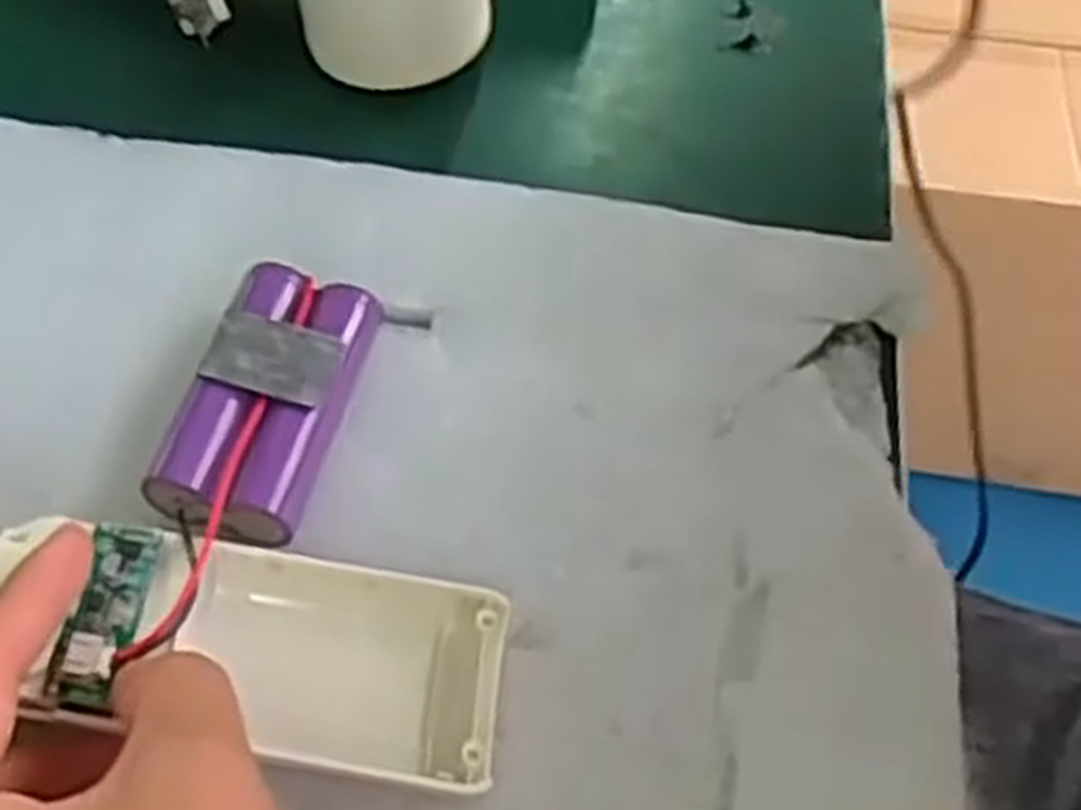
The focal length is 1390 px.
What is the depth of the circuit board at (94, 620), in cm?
27.9
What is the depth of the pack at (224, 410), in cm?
32.4
